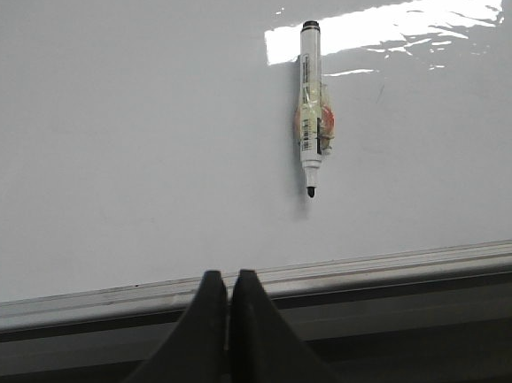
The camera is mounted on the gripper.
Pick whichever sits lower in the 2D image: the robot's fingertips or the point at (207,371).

the point at (207,371)

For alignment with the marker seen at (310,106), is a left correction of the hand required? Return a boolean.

false

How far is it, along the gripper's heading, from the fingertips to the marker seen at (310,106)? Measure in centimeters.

22 cm

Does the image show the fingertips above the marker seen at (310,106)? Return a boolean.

false

